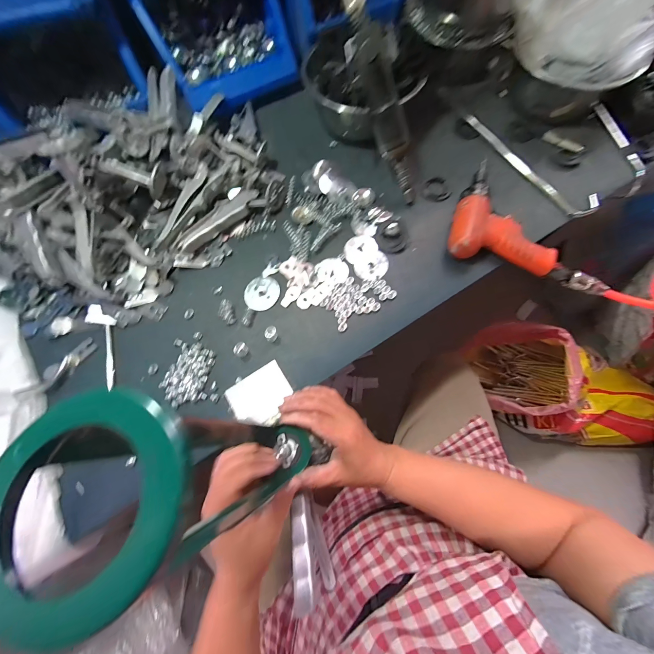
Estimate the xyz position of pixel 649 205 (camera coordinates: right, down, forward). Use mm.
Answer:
(735, -276, 628)

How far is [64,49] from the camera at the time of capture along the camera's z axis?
1.351 feet

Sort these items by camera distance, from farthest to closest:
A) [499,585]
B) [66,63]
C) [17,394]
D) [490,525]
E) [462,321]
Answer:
[462,321] > [66,63] > [17,394] > [490,525] > [499,585]

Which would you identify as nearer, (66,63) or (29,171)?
(29,171)

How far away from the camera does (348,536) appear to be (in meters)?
0.344

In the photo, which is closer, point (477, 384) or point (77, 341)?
point (77, 341)

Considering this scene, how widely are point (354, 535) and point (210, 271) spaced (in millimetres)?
398

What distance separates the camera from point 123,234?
1.193 ft

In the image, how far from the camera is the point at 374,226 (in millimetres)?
413

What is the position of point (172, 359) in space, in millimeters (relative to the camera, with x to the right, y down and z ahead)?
(-198, 42, 356)

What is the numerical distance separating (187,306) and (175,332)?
39mm

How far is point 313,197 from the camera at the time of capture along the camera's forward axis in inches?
16.76

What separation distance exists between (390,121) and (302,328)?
0.298 meters

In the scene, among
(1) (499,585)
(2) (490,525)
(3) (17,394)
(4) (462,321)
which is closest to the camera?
(1) (499,585)

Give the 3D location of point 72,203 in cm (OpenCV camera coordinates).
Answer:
(-30.0, -14.6, 32.5)

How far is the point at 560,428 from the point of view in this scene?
725 mm

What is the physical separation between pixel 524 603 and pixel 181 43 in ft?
2.649

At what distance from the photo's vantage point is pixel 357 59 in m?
0.331

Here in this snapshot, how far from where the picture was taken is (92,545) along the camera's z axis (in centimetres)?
32.5

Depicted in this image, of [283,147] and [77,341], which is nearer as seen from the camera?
[77,341]

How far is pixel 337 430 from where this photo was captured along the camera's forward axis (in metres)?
0.285

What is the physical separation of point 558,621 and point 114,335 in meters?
0.513

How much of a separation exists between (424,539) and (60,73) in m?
0.811
